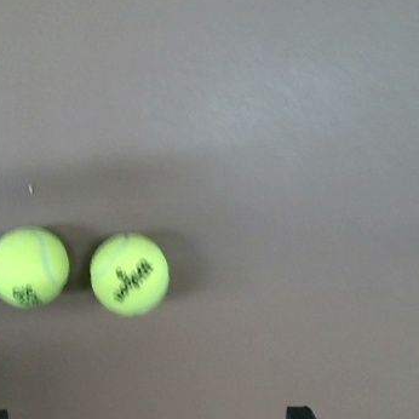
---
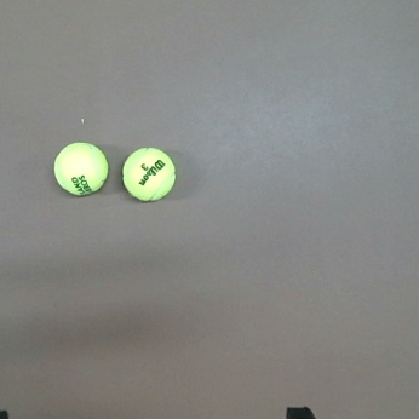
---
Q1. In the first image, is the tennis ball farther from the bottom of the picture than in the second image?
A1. no

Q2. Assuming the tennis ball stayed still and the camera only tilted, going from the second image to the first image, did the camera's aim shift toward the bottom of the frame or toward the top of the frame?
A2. toward the top of the frame

